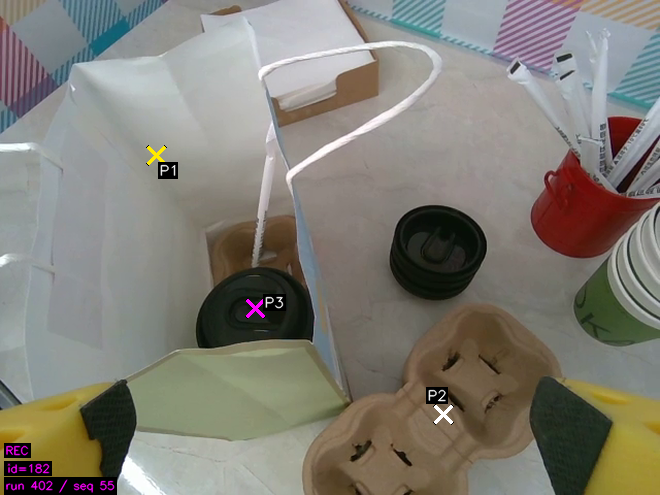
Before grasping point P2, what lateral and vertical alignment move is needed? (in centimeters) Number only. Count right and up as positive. (8.6, -17.0)
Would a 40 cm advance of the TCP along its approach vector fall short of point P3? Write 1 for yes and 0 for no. 0
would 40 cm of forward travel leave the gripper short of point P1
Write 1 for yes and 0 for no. 0
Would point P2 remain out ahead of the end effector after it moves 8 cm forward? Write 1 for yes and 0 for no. 1
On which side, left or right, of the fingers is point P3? left
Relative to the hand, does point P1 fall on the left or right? left
